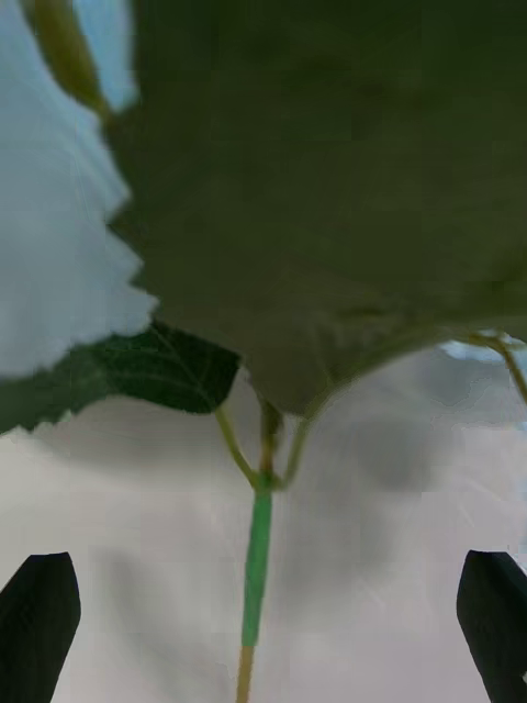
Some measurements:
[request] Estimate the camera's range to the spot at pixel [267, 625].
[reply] Depth: 12.9 centimeters.
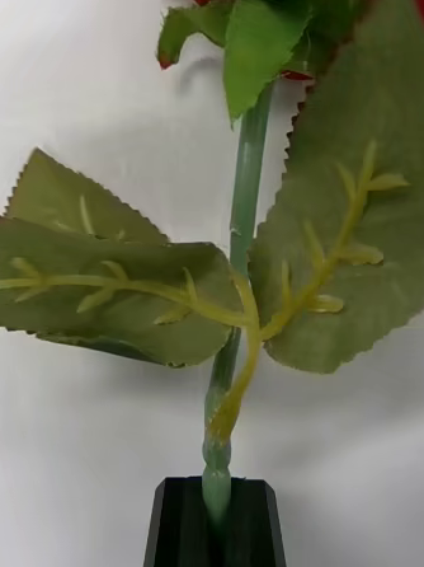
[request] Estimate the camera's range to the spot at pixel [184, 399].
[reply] Depth: 12.6 centimeters.
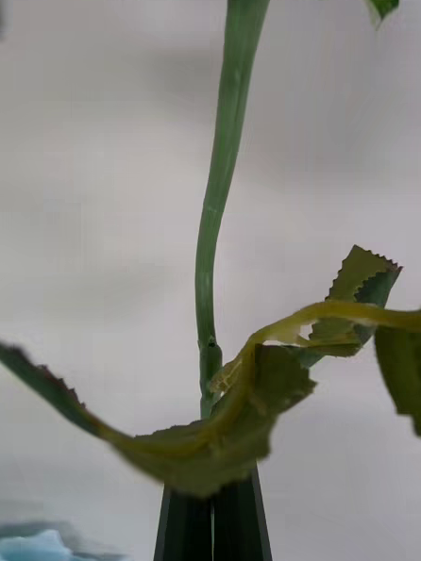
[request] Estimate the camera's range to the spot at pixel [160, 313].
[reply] Depth: 15.7 centimeters.
